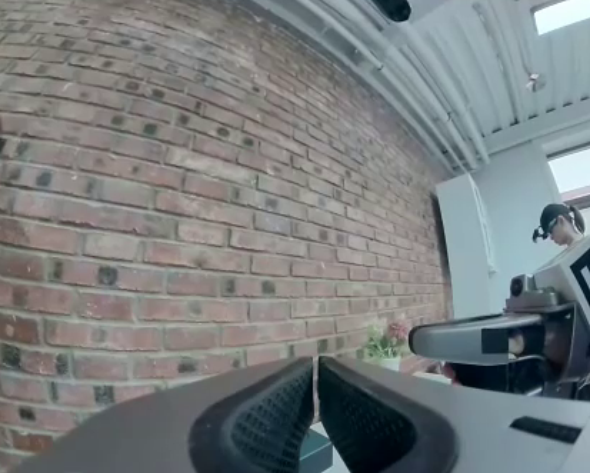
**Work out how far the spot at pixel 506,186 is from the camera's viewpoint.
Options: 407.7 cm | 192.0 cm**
192.0 cm

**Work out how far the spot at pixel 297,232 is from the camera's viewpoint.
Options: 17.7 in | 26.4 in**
26.4 in

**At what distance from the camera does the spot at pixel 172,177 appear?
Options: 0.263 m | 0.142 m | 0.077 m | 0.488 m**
0.488 m

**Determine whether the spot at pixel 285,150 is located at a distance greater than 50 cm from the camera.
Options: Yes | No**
Yes

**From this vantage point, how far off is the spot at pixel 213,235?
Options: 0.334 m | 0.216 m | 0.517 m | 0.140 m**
0.517 m

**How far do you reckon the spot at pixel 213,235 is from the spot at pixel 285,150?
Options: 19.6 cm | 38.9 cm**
38.9 cm

